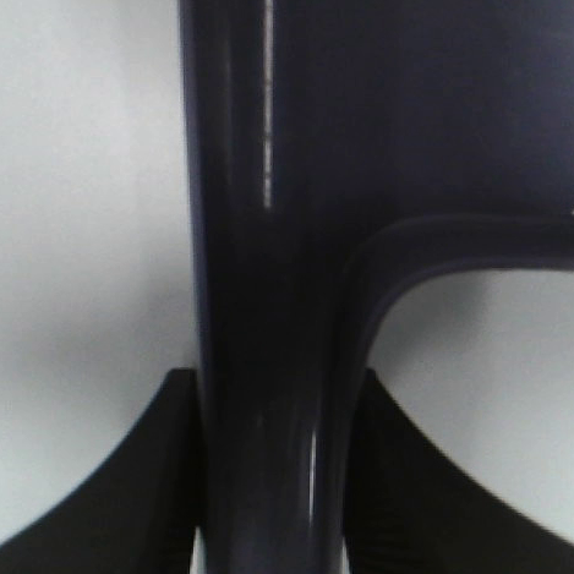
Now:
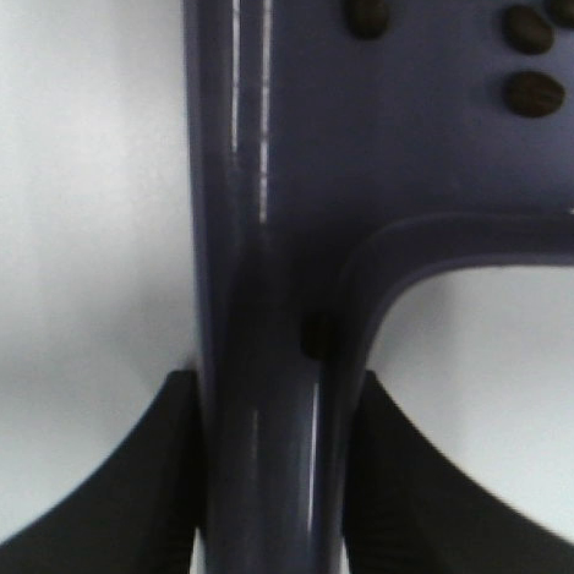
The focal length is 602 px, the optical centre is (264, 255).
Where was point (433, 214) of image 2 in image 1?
moved
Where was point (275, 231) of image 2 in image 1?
moved
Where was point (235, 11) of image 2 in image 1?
out of view
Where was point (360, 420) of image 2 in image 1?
on the gripper
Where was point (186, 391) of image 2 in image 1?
on the gripper
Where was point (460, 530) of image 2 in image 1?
on the gripper
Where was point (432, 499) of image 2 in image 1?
on the gripper
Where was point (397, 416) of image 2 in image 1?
on the gripper
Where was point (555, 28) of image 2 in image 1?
out of view
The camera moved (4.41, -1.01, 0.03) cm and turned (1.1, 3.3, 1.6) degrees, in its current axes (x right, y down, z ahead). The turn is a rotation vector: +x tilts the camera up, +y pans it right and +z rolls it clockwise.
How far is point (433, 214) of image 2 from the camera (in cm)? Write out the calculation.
Match in image 1: it moved, so can't triangulate
Depth by eye ≈ 12.5 cm
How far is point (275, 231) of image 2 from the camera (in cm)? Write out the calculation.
Match in image 1: it moved, so can't triangulate
Depth by eye ≈ 12.4 cm
